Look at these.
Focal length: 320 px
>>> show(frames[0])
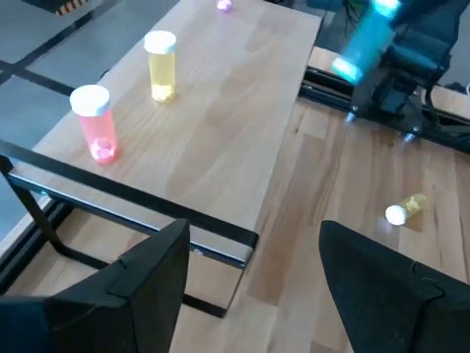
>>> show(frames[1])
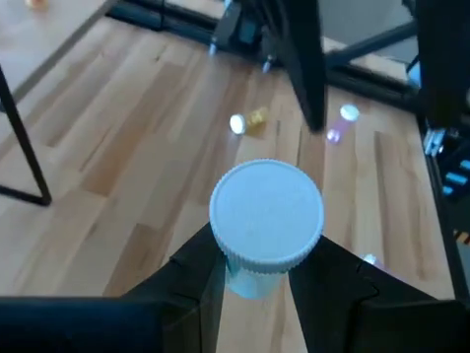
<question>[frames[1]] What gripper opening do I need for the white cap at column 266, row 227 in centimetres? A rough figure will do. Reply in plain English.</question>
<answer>roughly 3 centimetres</answer>
